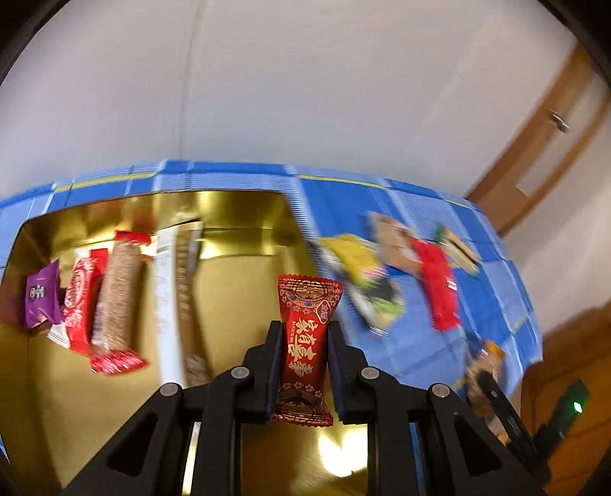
[request] Please identify which of point column 284, row 239 and point column 288, row 369 is nearest the camera.
[reply] point column 288, row 369
[request] Tell me how far into the scene point column 349, row 126 sits, measured from the camera. In mm, please.
[reply] 313 mm
[request] Depth to point column 191, row 308, please. In mm, please.
[reply] 163 mm
[request] Estimate depth: point column 364, row 299. In mm, please.
[reply] 194 mm
[request] What depth would a depth sensor at the camera report for point column 404, row 108, in mm?
[reply] 297 mm
